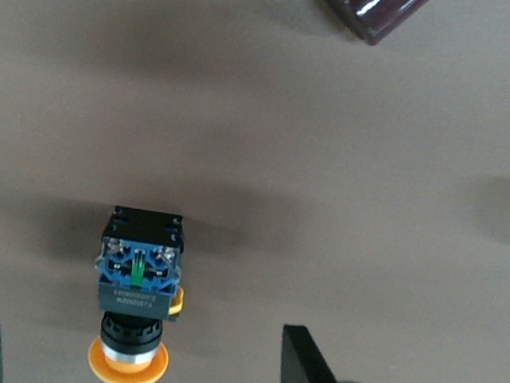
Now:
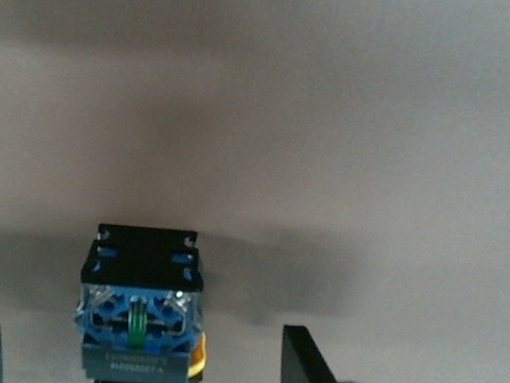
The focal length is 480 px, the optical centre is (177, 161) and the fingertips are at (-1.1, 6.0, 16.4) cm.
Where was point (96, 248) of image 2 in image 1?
[114, 219]
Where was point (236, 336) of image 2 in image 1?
[205, 298]
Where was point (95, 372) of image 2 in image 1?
[106, 304]
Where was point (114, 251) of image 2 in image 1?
[125, 221]
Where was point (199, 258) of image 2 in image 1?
[182, 230]
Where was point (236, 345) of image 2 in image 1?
[205, 305]
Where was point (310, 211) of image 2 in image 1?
[259, 205]
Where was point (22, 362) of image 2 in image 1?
[48, 310]
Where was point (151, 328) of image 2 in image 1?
[146, 273]
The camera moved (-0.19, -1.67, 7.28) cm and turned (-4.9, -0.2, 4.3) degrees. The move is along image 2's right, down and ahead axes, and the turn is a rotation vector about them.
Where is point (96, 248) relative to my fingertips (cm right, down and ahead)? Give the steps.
Same point in image 1: (114, 219)
Lens distortion: small
With the camera's turn undone = (114, 219) rotated by (4.9, 0.2, -4.3) degrees = (119, 182)
Disparity in y = 182 - 248 = -66 px
Pixels from centre = 182 - 161 = 21 px
Depth = (focal length * move down - pixels from centre * move ahead) / disparity = (480 * (-1.67) - 21 * 7.28) / (-66) = (-801.6 - 152.88) / (-66) = -954.48 / (-66) = 14.5 cm
Right of the camera = (x - centre x) * depth / focal length = (96 - 177) * 14.5 / 480 = -2.4 cm
Down from the camera = (y - centre y) * depth / focal length = (248 - 161) * 14.5 / 480 = 2.6 cm
From the fingertips = (right, down, depth) - fingertips = (-2.4, 2.6, 14.5) - (-1.1, 6.0, 16.4) = (-1.3, -3.4, -1.9) cm
Between the fingers? no
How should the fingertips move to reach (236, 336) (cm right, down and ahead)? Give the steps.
Same point in image 1: (205, 298)
Lens distortion: small
With the camera's turn undone = (205, 298) rotated by (4.9, 0.2, -4.3) degrees = (215, 252)
Disparity in y = 252 - 336 = -84 px
Pixels from centre = 252 - 161 = 91 px
Depth = (focal length * move down - pixels from centre * move ahead) / disparity = (480 * (-1.67) - 91 * 7.28) / (-84) = (-801.6 - 662.48) / (-84) = -1464.08 / (-84) = 17.4 cm
Right of the camera = (x - centre x) * depth / focal length = (236 - 177) * 17.4 / 480 = 2.1 cm
Down from the camera = (y - centre y) * depth / focal length = (336 - 161) * 17.4 / 480 = 6.3 cm
From the fingertips = (right, down, depth) - fingertips = (2.1, 6.3, 17.4) - (-1.1, 6.0, 16.4) = (3.2, 0.3, 1.0) cm
Between the fingers? maybe
